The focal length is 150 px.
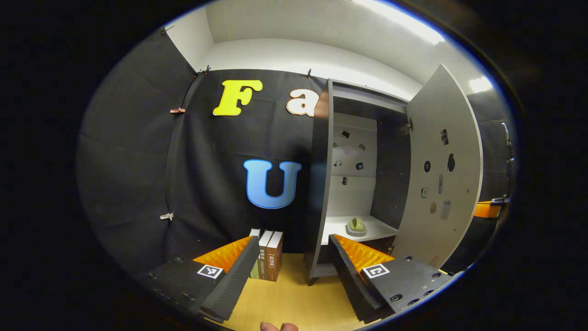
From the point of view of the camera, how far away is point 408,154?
0.475 metres

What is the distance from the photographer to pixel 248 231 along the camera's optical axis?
0.791 meters

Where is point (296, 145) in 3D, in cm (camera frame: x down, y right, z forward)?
(-15.1, 2.2, 84.5)

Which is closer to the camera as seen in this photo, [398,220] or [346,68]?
[398,220]

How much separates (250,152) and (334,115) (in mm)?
527

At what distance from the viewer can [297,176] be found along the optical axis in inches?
33.03

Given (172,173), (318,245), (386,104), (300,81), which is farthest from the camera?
(300,81)

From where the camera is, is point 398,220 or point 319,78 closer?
point 398,220

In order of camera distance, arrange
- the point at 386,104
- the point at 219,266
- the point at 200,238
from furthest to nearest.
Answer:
the point at 200,238, the point at 386,104, the point at 219,266

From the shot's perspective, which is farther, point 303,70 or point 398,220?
point 303,70

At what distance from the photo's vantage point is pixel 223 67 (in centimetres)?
75.9

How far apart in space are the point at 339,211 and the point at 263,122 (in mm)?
711

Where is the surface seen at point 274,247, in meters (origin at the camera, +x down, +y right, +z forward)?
(0.340, -0.069, 0.479)

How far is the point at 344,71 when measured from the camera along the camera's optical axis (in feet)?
2.981

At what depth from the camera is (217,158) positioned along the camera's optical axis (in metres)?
0.754

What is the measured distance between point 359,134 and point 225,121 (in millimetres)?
776

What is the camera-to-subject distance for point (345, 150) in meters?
0.746

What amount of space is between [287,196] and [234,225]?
0.389 m

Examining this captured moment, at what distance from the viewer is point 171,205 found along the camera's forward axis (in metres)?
0.617

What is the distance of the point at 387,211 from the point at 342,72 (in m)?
1.171

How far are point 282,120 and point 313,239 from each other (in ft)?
2.405

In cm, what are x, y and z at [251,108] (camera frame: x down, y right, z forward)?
(-41.0, -24.7, 80.0)

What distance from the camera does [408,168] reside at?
47.3cm
